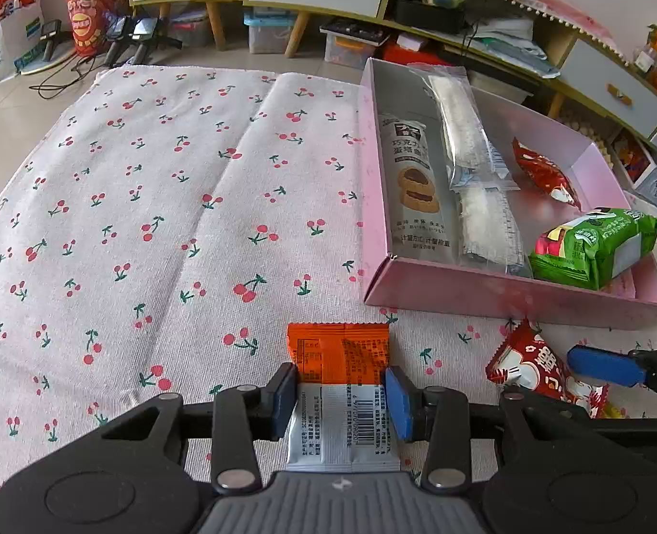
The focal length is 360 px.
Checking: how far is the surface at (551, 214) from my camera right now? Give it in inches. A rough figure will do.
approximately 10 in

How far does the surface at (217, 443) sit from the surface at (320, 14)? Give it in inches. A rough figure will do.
approximately 42 in

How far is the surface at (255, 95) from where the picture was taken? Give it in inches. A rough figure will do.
approximately 11 in

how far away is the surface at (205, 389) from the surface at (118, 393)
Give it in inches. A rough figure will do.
approximately 2 in

